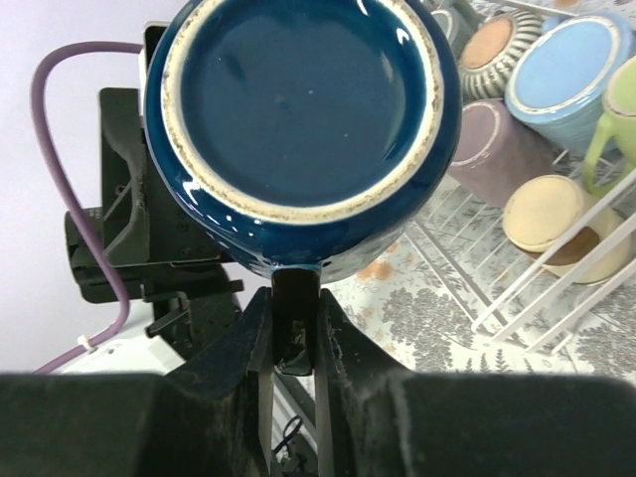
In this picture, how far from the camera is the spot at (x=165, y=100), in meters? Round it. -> 0.10
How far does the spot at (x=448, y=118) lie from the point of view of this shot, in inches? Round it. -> 4
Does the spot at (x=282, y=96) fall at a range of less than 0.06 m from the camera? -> Nope
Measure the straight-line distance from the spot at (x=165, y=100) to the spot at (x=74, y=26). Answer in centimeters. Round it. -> 59
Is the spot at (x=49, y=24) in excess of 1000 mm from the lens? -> Nope
